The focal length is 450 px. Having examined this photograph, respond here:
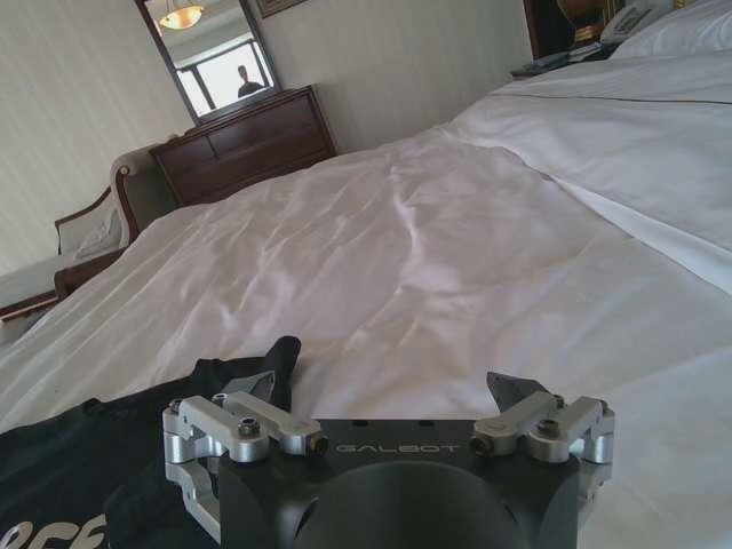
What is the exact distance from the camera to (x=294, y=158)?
2.999m

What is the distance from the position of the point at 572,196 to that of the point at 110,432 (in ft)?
2.097

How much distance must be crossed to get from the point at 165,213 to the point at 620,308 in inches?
132.55

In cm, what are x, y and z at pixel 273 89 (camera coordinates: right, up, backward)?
(-62.9, 136.7, -322.3)

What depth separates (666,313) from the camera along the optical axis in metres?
0.351

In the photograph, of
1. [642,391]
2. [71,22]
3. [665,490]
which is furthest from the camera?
[71,22]

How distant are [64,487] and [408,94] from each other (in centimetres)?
334.6

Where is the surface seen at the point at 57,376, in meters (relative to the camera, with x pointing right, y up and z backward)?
(-0.461, -0.149, -0.675)

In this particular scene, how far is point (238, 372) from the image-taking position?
20.23 inches

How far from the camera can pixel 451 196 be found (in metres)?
0.762

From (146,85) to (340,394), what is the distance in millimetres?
3529

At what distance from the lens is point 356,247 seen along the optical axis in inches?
28.30

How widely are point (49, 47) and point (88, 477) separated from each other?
147.41 inches

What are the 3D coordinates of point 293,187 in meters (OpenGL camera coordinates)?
(-0.205, 0.279, -1.361)

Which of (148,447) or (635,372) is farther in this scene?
(148,447)

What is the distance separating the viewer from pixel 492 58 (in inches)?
126.70

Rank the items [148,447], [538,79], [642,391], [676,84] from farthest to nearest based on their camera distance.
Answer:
[538,79] > [676,84] > [148,447] > [642,391]

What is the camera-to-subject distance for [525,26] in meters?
3.130

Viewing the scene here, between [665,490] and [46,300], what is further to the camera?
[46,300]

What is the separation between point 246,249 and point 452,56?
114.04 inches

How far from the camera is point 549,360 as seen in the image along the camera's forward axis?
0.358 m

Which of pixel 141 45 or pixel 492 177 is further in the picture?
pixel 141 45

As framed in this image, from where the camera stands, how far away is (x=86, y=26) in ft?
10.018
